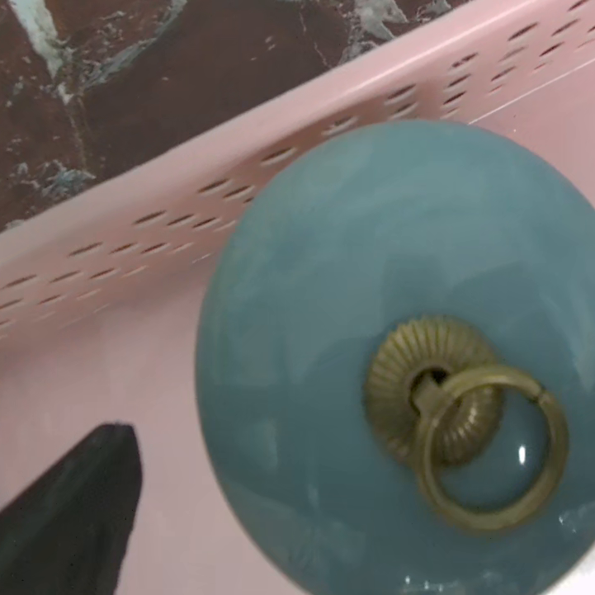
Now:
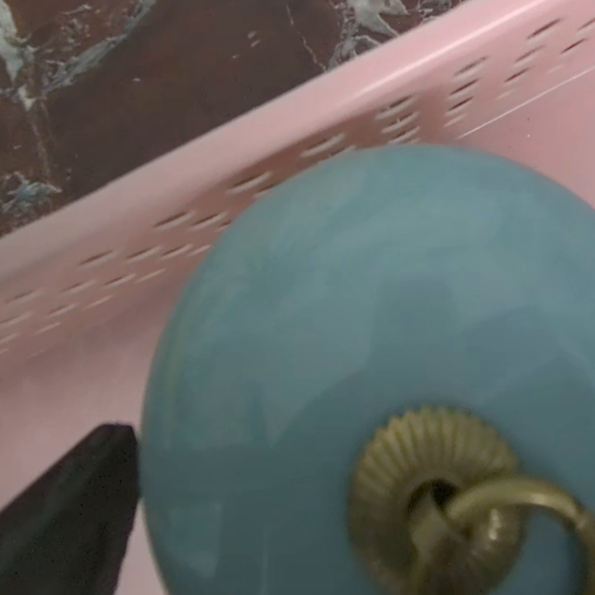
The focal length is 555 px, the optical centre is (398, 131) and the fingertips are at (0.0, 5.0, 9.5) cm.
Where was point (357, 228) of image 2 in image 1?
[370, 184]
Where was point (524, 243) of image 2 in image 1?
[505, 196]
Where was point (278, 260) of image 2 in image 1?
[299, 224]
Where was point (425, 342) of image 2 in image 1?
[425, 270]
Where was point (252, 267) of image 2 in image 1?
[276, 232]
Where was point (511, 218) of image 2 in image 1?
[494, 177]
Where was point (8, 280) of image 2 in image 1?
[69, 236]
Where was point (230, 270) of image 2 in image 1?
[258, 236]
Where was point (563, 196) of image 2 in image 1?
[537, 162]
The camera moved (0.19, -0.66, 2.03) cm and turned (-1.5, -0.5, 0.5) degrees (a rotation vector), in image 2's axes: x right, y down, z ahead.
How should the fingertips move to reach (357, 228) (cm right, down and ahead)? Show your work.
Same point in image 1: (370, 184)
Lens distortion: small
With the camera's turn undone = (370, 184) rotated by (1.5, 0.5, -0.5) degrees = (375, 170)
Shift in y = 170 - 228 = -58 px
Pixels from centre = 170 - 131 = 39 px
Depth = (focal length * move down - pixels from centre * move ahead) / shift = (555 * (-0.66) - 39 * 2.03) / (-58) = (-366.3 - 79.17) / (-58) = -445.47 / (-58) = 7.7 cm
Right of the camera = (x - centre x) * depth / focal length = (357 - 398) * 7.7 / 555 = -0.6 cm
Down from the camera = (y - centre y) * depth / focal length = (228 - 131) * 7.7 / 555 = 1.3 cm
Offset = (right, down, depth) - fingertips = (-0.6, 1.3, 7.7) - (0.0, 5.0, 9.5) = (-0.6, -3.7, -1.8) cm
Between the fingers? no
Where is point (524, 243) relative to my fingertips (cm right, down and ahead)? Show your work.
Same point in image 1: (505, 196)
Lens distortion: small
With the camera's turn undone = (505, 196) rotated by (1.5, 0.5, -0.5) degrees = (510, 180)
Shift in y = 180 - 243 = -63 px
Pixels from centre = 180 - 131 = 49 px
Depth = (focal length * move down - pixels from centre * move ahead) / shift = (555 * (-0.66) - 49 * 2.03) / (-63) = (-366.3 - 99.47) / (-63) = -465.77 / (-63) = 7.4 cm
Right of the camera = (x - centre x) * depth / focal length = (524 - 398) * 7.4 / 555 = 1.7 cm
Down from the camera = (y - centre y) * depth / focal length = (243 - 131) * 7.4 / 555 = 1.5 cm
Offset = (right, down, depth) - fingertips = (1.7, 1.5, 7.4) - (0.0, 5.0, 9.5) = (1.7, -3.5, -2.1) cm
Between the fingers? no
